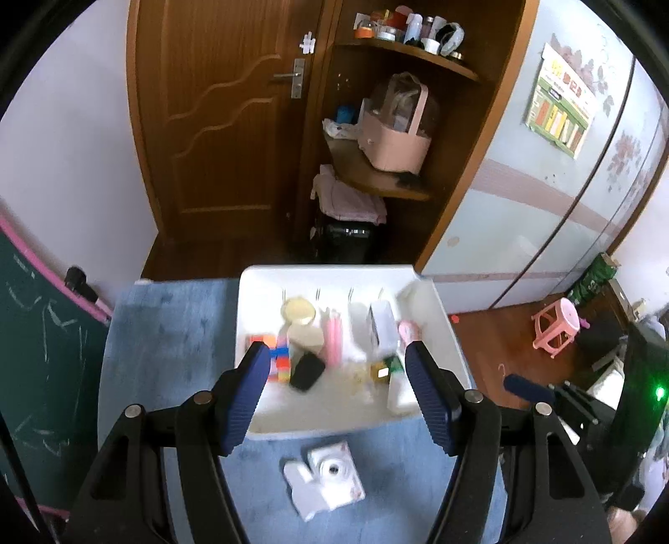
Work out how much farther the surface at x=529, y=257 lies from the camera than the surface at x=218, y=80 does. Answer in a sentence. It's 0.272 meters farther away.
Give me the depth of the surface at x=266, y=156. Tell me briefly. Close to 1.069 meters.
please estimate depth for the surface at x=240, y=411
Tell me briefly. 0.076 meters.
